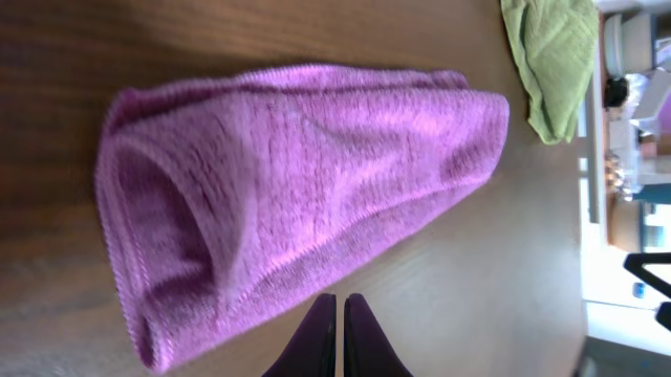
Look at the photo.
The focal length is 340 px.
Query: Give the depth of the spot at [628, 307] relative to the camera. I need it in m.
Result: 2.678
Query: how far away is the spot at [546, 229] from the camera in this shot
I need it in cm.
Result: 54.9
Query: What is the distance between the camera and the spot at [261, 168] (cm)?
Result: 13.4
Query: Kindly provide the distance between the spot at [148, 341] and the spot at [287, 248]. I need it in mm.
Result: 61
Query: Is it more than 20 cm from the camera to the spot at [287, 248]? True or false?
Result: False
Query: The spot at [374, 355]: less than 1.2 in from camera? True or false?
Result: False
